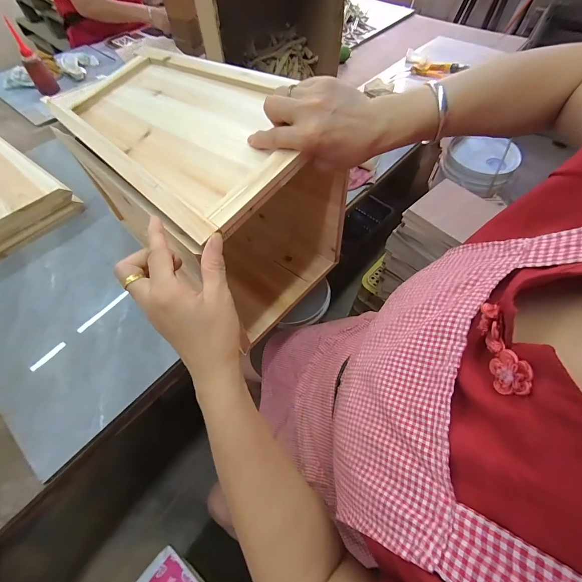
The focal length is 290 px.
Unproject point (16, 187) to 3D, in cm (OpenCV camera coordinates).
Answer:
(-57.5, -21.8, 60.4)

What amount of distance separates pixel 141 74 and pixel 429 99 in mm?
472

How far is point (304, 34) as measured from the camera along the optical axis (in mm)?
784

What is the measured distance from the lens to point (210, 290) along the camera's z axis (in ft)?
0.852

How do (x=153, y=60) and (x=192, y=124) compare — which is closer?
(x=192, y=124)

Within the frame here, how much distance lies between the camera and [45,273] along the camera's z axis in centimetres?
57.5

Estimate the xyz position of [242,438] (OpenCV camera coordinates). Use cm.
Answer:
(-4.2, 12.7, 24.9)

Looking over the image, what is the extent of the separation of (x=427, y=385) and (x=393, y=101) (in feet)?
0.956

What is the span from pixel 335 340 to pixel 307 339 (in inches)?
2.82

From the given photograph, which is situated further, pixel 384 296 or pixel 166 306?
pixel 384 296

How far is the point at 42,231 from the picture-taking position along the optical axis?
24.45 inches

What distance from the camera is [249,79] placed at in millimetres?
404

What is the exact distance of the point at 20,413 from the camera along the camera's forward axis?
437 mm

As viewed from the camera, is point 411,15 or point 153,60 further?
point 411,15

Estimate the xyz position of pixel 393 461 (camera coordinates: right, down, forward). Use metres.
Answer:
(0.068, 0.114, 0.193)

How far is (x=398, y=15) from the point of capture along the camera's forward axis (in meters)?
1.295

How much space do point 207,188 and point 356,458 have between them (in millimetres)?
302

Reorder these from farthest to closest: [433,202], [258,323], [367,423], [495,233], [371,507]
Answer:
[433,202] → [258,323] → [495,233] → [367,423] → [371,507]

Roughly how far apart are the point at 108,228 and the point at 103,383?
33.5 cm

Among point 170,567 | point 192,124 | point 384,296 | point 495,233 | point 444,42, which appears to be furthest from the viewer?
point 444,42

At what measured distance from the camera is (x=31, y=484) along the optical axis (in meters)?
0.406

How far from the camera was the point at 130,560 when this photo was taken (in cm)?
81.9

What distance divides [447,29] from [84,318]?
1.690 metres
